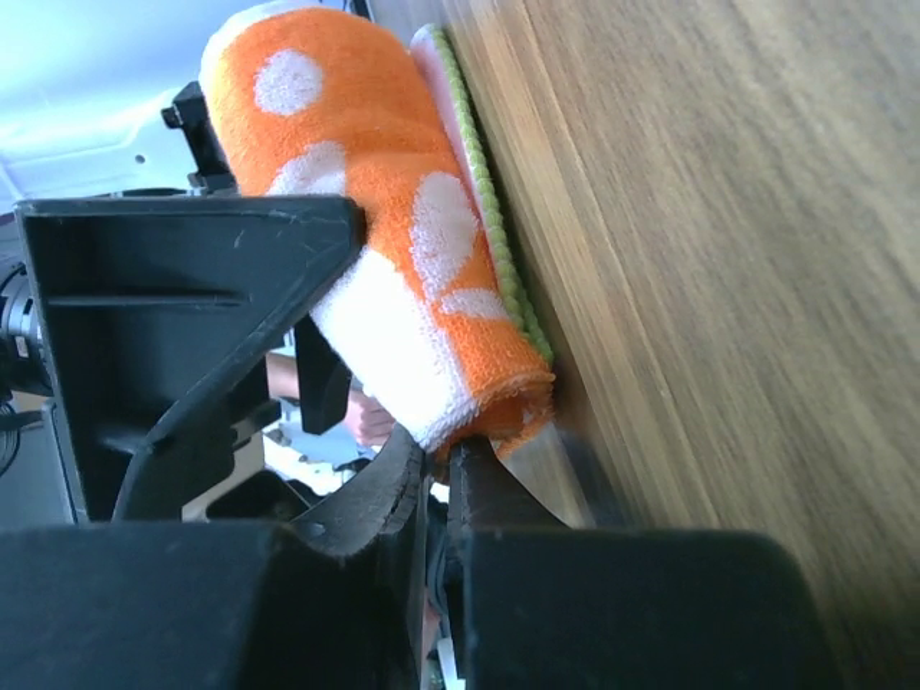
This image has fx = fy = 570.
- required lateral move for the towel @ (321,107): left
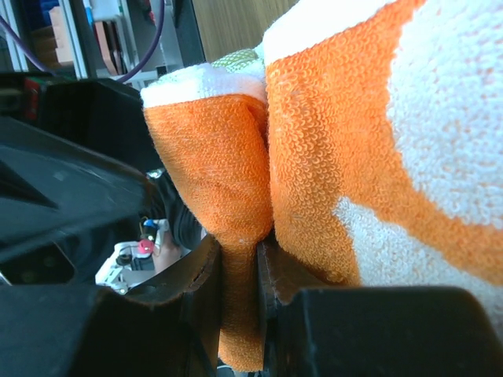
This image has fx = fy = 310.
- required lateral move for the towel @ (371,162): right
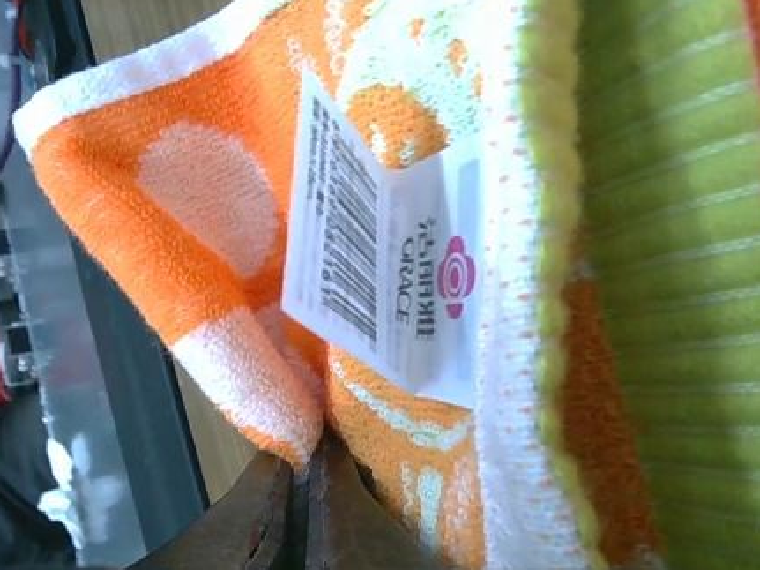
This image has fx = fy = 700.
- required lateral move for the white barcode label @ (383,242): right
